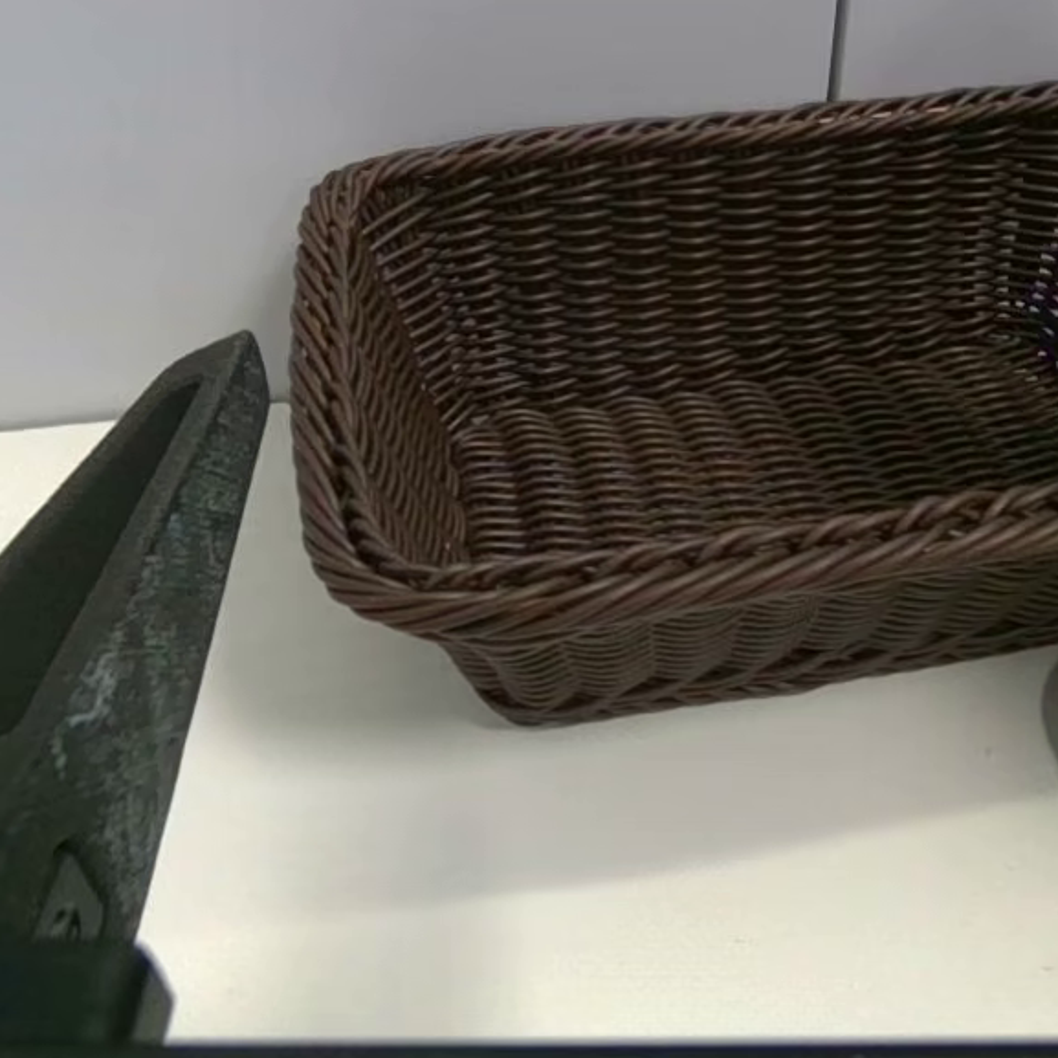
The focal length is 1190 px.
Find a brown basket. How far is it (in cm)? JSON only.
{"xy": [723, 606], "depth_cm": 26.7}
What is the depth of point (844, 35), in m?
0.40
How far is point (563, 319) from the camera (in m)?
0.43
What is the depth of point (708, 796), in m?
0.33
